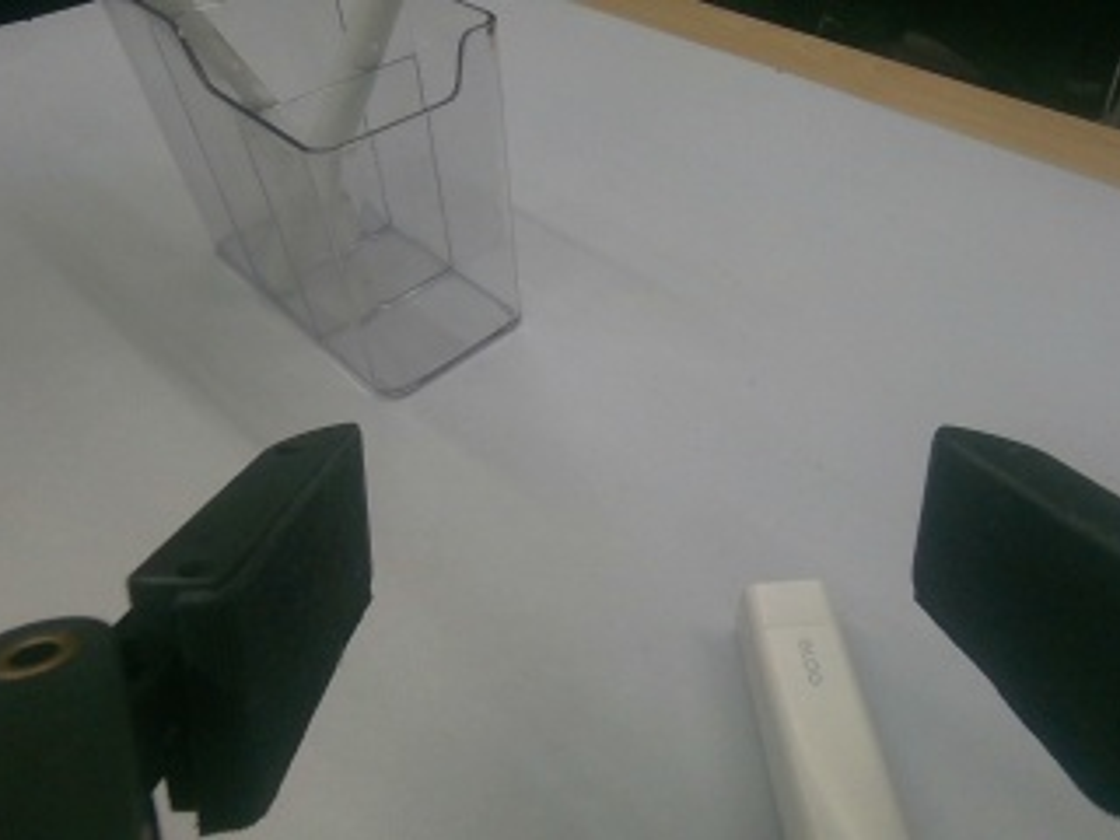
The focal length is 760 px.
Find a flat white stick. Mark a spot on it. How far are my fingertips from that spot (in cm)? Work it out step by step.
Where the fingertips would meet: at (620, 464), depth ~ 11.2 cm
Flat white stick: at (817, 712), depth ~ 15.3 cm
Forward = object depth - fingertip depth = 15.3 - 11.2 = 4.1 cm
Right of the fingertips ~ 4.3 cm
Down from the fingertips ~ 5.2 cm
Straight-line distance = sqrt(forward**2 + right**2 + down**2) = sqrt(4.1**2 + 4.3**2 + 5.2**2) = 7.9 cm
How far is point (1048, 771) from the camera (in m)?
0.164
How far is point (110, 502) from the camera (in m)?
0.221
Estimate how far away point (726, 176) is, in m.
0.333
